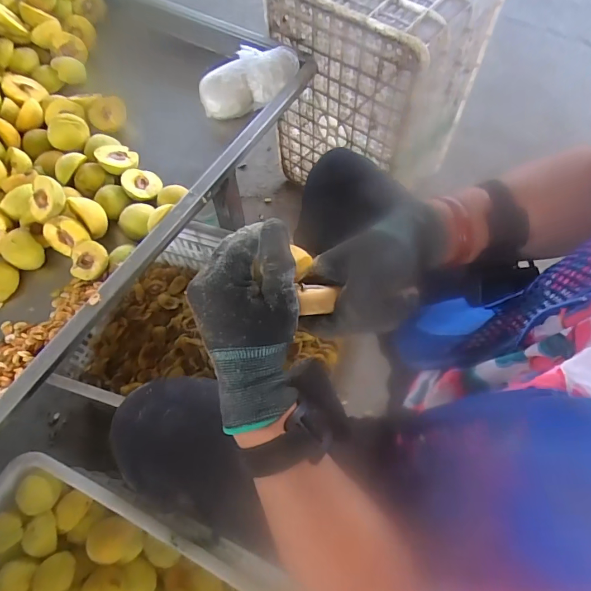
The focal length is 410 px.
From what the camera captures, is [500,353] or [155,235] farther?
[155,235]

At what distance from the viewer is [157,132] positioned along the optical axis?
0.746 metres

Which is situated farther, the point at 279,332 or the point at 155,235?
the point at 155,235

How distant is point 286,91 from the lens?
2.446 ft

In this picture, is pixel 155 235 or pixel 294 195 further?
pixel 294 195

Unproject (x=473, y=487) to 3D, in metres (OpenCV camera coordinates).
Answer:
(0.106, 0.114, 0.246)

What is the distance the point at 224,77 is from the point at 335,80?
8.91 inches

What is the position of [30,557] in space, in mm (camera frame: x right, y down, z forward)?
(-363, 358, 566)

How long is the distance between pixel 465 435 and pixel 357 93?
74.5 centimetres

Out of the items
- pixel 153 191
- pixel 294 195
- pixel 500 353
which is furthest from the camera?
pixel 294 195

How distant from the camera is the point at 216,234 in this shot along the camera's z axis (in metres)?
0.806

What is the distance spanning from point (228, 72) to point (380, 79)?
30.2 cm

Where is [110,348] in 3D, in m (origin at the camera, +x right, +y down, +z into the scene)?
(-0.378, 0.109, 0.846)

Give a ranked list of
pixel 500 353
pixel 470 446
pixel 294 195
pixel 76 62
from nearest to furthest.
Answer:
pixel 470 446 → pixel 500 353 → pixel 76 62 → pixel 294 195

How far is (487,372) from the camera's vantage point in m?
0.328

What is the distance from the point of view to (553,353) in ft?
0.923

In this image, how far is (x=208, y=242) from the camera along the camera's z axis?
0.829 m

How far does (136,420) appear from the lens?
413mm

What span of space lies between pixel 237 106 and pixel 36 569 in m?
0.793

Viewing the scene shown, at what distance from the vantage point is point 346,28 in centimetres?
73.4

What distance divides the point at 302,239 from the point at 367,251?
21.23 inches

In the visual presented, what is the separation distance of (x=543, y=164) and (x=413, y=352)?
23.1cm

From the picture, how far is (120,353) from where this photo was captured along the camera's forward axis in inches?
33.46
